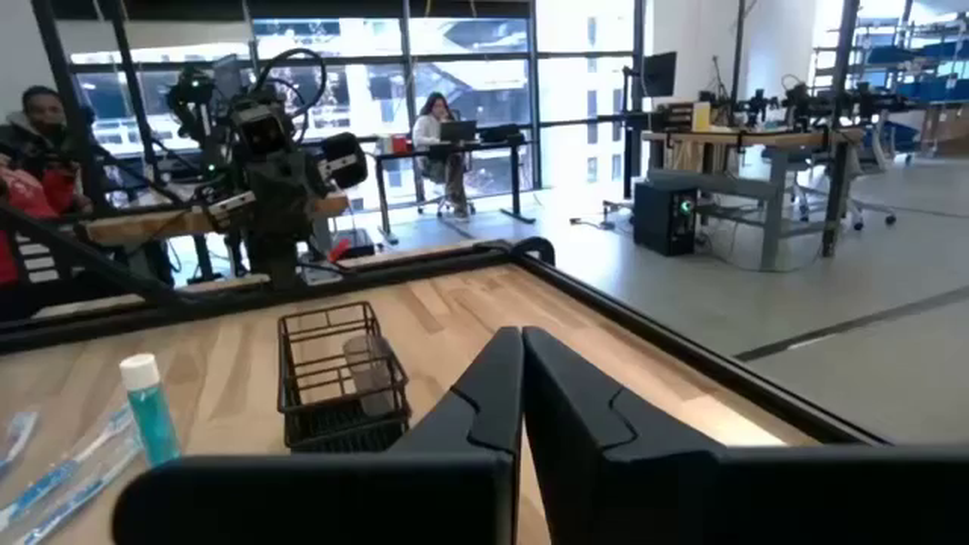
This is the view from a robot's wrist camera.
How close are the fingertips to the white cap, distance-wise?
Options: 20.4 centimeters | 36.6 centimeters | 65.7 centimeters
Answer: 36.6 centimeters
